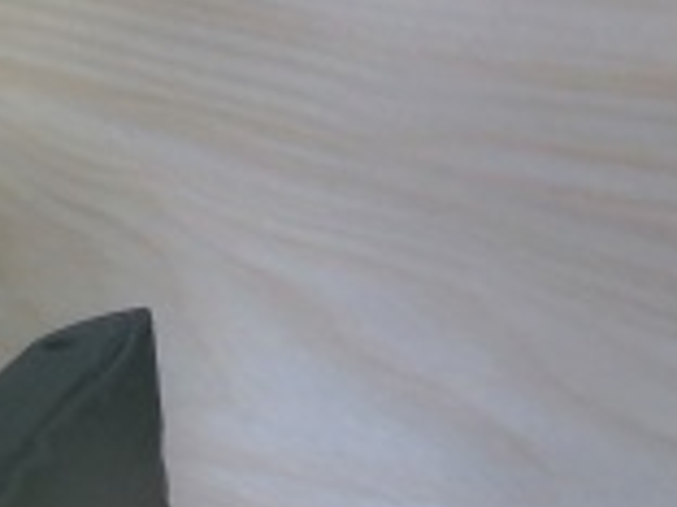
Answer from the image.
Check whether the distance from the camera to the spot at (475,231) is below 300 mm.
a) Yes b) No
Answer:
a
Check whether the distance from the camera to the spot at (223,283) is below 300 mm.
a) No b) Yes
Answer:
b
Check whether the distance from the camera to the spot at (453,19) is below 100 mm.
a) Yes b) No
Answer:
b
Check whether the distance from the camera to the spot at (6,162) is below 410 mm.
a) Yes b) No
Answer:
a
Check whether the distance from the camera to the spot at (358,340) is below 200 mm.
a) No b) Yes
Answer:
b
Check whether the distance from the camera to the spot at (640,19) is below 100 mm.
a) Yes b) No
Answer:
b
